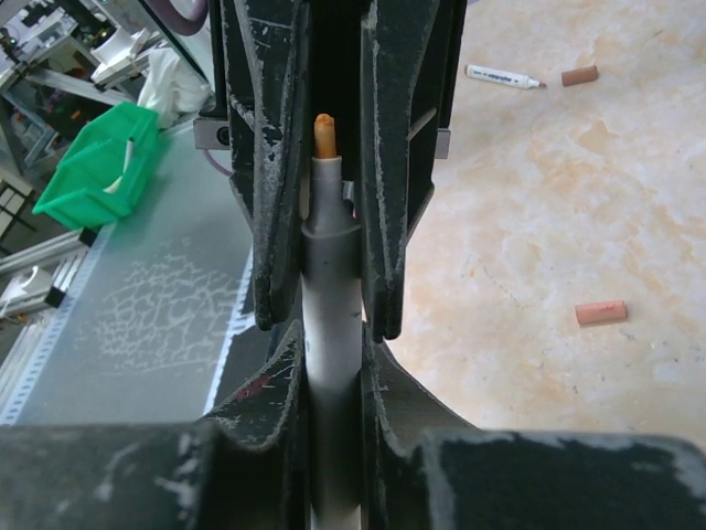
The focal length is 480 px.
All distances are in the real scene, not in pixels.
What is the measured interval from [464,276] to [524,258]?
49 millimetres

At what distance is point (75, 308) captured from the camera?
69.8cm

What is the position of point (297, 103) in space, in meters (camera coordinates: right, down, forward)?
(-0.010, -0.029, 0.086)

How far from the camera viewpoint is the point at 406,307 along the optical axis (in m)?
0.411

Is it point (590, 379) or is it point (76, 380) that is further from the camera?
point (76, 380)

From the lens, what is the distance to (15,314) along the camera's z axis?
29.67 inches

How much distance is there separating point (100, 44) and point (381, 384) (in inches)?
58.49

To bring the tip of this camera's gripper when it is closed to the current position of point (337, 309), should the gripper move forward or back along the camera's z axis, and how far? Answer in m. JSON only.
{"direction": "back", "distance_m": 0.054}

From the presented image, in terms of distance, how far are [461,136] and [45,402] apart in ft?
1.958

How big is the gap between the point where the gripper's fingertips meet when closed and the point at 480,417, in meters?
0.217

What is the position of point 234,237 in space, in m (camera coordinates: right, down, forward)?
(-0.147, -0.034, 0.594)

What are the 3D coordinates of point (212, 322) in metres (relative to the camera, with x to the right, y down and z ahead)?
(-0.154, 0.063, 0.521)

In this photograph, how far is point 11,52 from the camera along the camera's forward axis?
247.8 cm

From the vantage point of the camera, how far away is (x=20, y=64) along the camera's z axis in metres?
2.471

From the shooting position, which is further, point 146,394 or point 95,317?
point 95,317

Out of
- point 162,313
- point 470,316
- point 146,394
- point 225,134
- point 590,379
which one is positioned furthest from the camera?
point 162,313

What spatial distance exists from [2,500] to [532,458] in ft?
0.118

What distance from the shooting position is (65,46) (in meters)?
2.839

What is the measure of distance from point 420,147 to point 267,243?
70 millimetres

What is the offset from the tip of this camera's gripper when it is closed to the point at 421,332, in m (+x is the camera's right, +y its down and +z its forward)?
(0.060, 0.034, 0.240)

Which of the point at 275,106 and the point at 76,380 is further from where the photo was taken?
the point at 76,380

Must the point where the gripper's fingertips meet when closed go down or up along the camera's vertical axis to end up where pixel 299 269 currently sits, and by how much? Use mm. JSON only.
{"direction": "up", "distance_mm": 21}

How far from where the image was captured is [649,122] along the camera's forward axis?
393 millimetres

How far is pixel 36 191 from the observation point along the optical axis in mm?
3350

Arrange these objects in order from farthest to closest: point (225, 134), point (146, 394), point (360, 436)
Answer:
point (146, 394) → point (225, 134) → point (360, 436)

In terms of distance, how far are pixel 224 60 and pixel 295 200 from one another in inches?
3.05

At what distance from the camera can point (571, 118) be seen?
0.436 meters
